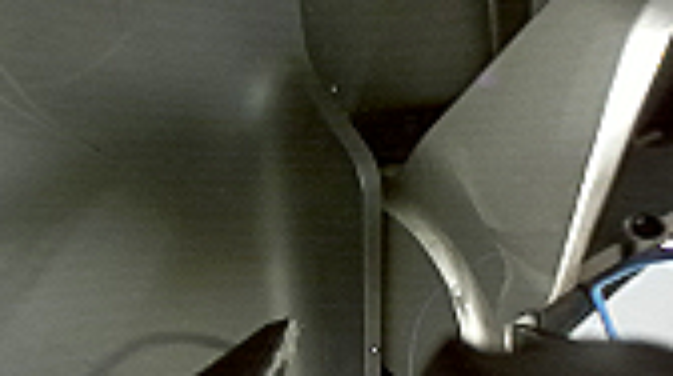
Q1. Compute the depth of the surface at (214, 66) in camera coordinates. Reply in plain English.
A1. In this image, the depth of the surface at (214, 66) is roughly 0.147 m.

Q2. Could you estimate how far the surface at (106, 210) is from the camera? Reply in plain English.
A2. The surface at (106, 210) has a depth from the camera of 0.136 m.

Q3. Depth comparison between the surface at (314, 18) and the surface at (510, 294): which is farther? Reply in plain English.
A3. From the camera's viewpoint, the farther of the surface at (314, 18) and the surface at (510, 294) is the surface at (314, 18).

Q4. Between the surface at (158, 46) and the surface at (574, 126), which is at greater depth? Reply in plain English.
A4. Given the surface at (158, 46) and the surface at (574, 126), the farther one from the lens is the surface at (158, 46).

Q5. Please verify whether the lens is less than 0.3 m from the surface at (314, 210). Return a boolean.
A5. True

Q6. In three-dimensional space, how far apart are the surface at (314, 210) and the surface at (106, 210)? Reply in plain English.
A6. The actual distance between the surface at (314, 210) and the surface at (106, 210) is close to 0.082 m.

